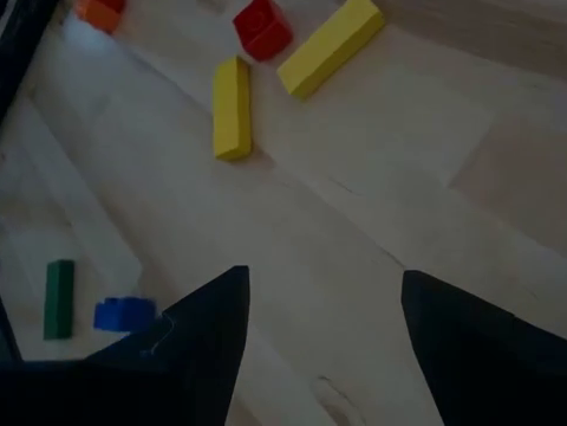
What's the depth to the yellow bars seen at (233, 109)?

Roughly 274 mm

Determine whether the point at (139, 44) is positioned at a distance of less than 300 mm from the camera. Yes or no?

No

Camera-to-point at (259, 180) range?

Roughly 269 mm

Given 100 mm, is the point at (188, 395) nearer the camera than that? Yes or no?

Yes

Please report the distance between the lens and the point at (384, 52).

Roughly 231 mm

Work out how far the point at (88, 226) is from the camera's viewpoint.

Roughly 386 mm

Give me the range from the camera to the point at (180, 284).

Roughly 296 mm

